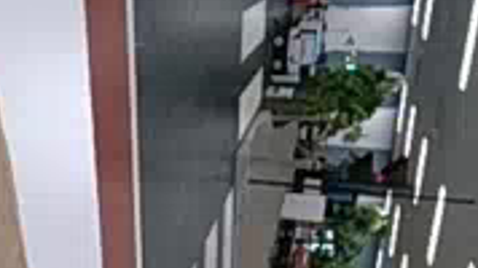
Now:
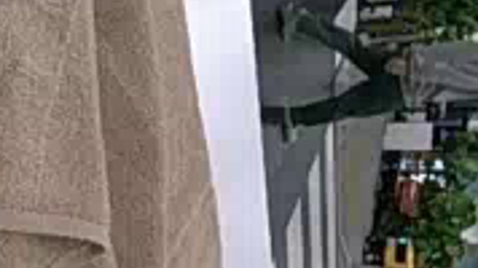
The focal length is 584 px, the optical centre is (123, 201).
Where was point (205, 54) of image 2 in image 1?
[40, 202]
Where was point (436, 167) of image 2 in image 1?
[327, 238]
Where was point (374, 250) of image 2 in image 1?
out of view
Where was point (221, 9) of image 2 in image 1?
[61, 160]
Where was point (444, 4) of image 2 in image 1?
[338, 91]
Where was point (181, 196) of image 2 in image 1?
out of view
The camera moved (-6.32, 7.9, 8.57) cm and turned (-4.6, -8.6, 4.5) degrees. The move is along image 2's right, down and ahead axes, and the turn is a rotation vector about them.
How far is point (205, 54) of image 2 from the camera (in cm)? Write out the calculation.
In image 1: (40, 202)
Lens distortion: small
Without the rotation = (40, 202) rotated by (4.6, 8.6, -4.5) degrees = (127, 158)
Disparity in y = 158 - 54 = 104 px
Pixels from centre = 158 - 201 = -43 px
Depth = (focal length · move down - pixels from centre · move ahead) / disparity = (584 · 7.9 - (-43) · 8.57) / 104 = (4613.6 - (-368.51)) / 104 = 4982.11 / 104 = 47.9 cm
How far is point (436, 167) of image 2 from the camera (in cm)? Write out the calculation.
In image 1: (327, 238)
Lens distortion: small
Without the rotation = (327, 238) rotated by (4.6, 8.6, -4.5) degrees = (432, 171)
Disparity in x = 432 - 436 = -4 px, too small to triangulate
Depth by eye ≈ 1145.1 cm
